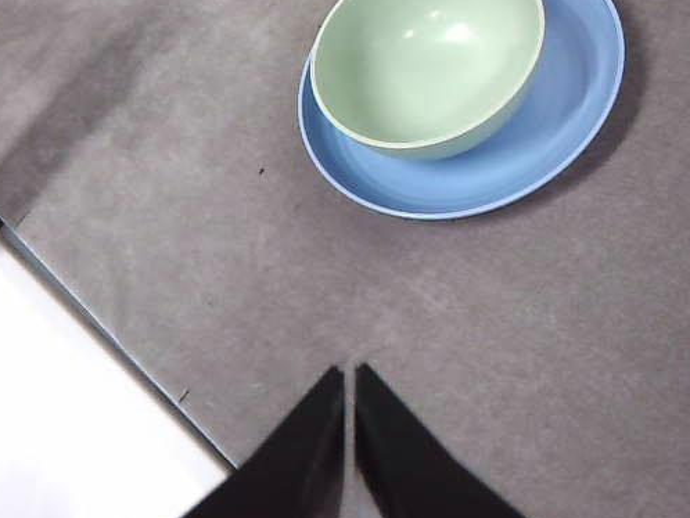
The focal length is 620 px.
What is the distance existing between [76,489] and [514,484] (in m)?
0.268

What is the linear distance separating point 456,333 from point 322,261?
0.323 feet

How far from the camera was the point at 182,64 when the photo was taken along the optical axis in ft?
1.644

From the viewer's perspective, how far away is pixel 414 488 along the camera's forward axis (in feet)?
0.261

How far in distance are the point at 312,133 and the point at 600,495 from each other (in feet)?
0.856

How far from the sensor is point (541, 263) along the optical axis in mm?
346

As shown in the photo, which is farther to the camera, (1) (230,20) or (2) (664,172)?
(1) (230,20)

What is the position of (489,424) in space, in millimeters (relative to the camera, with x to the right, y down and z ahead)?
(75, 86, 329)

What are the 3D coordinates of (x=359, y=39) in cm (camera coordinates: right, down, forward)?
(0.9, -14.2, 39.9)

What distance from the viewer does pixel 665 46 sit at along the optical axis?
14.30 inches

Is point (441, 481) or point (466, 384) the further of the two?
point (466, 384)

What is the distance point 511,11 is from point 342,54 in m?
0.105

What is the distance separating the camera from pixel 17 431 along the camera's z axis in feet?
1.414

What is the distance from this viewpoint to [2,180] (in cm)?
52.7

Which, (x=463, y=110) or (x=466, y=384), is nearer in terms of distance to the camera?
(x=466, y=384)

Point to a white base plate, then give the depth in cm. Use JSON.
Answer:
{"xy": [17, 418], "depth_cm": 43.5}

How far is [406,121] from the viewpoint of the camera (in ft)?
1.312

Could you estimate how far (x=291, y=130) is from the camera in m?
0.441

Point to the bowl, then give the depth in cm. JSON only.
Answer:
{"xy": [426, 46], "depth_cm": 40.7}
